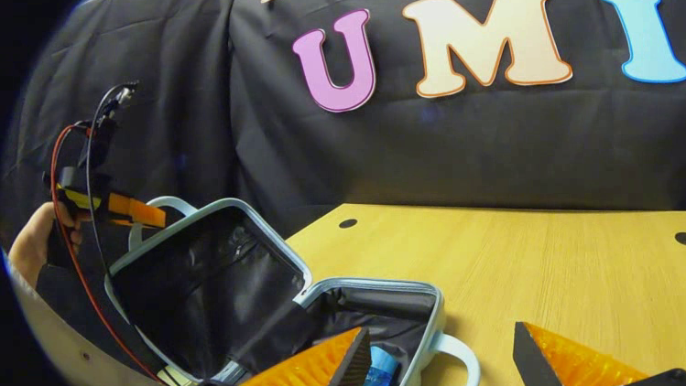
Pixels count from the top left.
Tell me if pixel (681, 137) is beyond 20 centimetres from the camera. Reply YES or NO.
YES

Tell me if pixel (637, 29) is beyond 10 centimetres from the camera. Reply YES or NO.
YES

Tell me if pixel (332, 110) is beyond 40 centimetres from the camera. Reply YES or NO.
YES

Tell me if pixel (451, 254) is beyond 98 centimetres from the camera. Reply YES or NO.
NO

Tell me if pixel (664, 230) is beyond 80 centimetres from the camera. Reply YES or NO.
NO

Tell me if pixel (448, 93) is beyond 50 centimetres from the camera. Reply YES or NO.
YES

